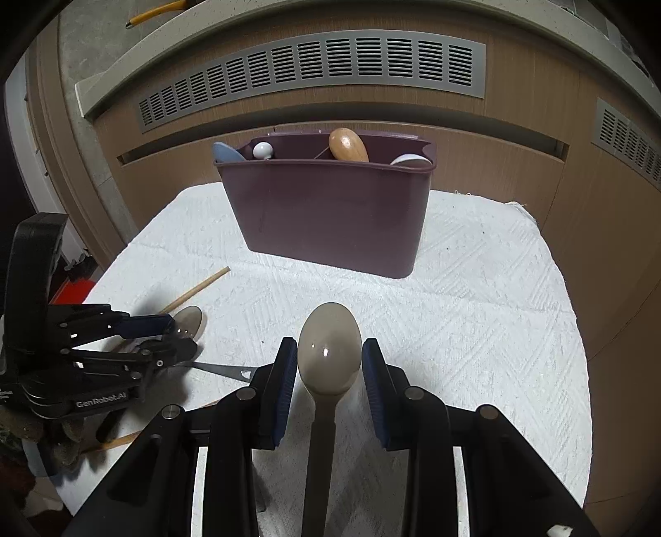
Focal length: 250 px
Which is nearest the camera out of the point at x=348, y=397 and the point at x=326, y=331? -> the point at x=326, y=331
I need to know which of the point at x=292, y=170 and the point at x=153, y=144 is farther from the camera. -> The point at x=153, y=144.
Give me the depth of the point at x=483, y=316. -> 18.2 cm from the camera.
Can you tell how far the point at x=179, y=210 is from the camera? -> I'd estimate 36.1 cm.
